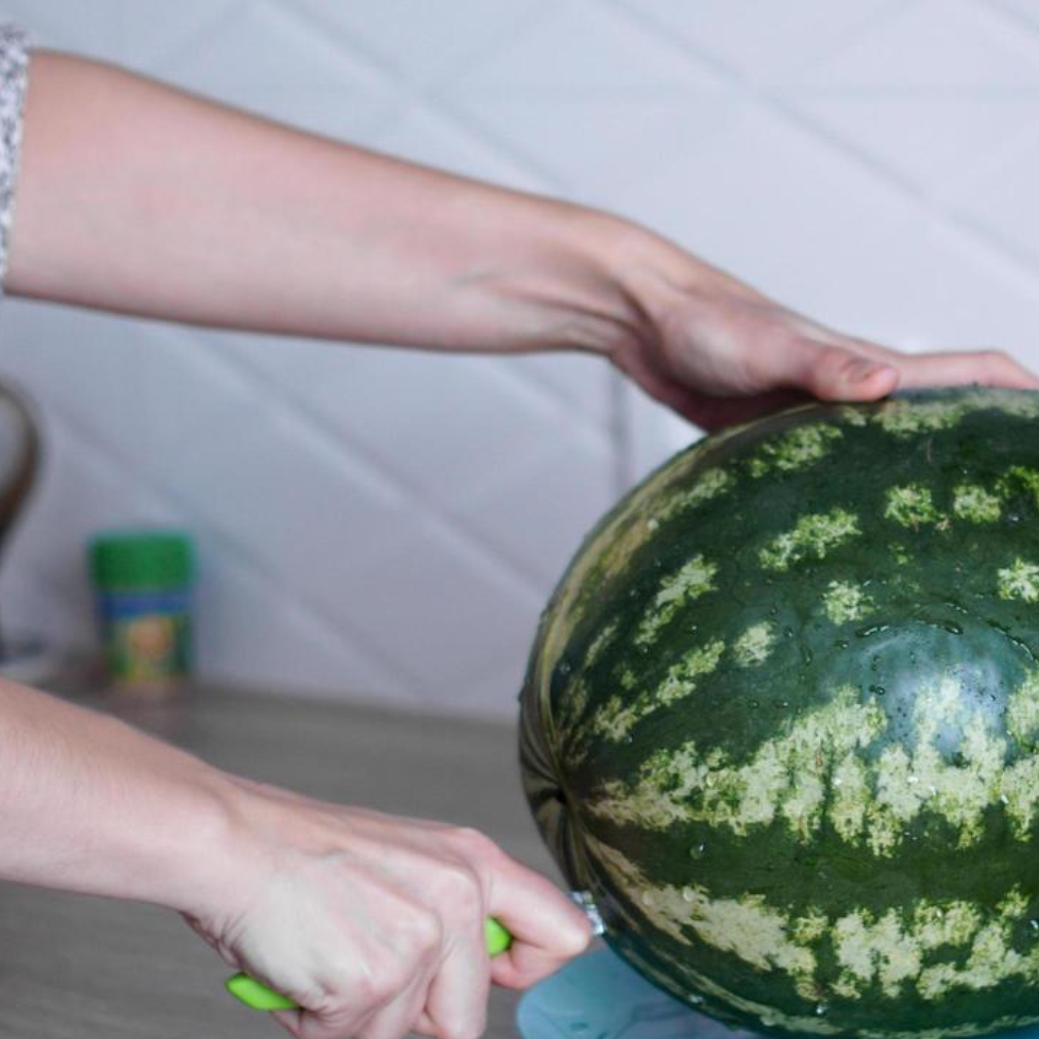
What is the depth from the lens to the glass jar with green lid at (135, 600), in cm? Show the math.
Edges: (141, 527), (141, 691)
Actual size across the line of sight ~ 13.9 cm
Apparent size = 691 - 527 = 164 px
Focal length ~ 2190 px
Distance from the camera = focal length * actual size / apparent size = 2190 * 13.9 / 164 = 185.6 cm
